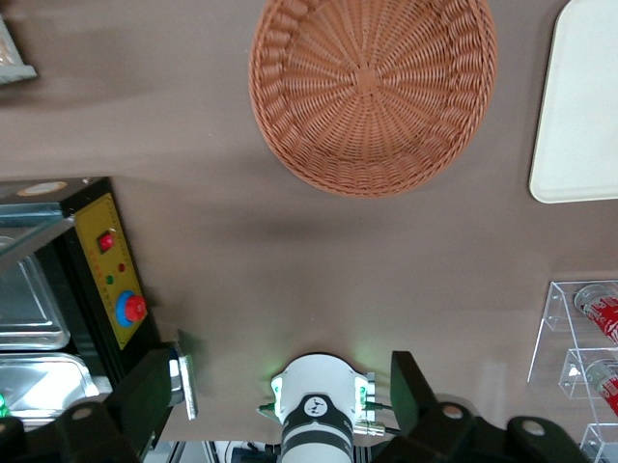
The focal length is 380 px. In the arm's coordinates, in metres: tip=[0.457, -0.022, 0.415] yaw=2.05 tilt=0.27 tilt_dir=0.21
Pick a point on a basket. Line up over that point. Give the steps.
Basket: pixel (373, 92)
Going straight down, the gripper lands at: (321, 156)
Error right in the image ≈ 0.068 m
Error up in the image ≈ 0.084 m
Image right, in the arm's axes = (cos(yaw), sin(yaw)) = (cos(2.05), sin(2.05)) = (-0.461, 0.887)
Image up, in the arm's axes = (-sin(yaw), cos(yaw)) = (-0.887, -0.461)
Move = error right * image right + error up * image up = 0.068 * (-0.461, 0.887) + 0.084 * (-0.887, -0.461) = (-0.106, 0.022) m
Target = tip + move = (0.457, -0.022) + (-0.106, 0.022) = (0.351, 0.000) m
Distance to move = sqrt((-0.106)^2 + 0.022^2) = 0.108 m
Lined up to begin with (within 0.02 m)? 0.108 >= 0.02, so no
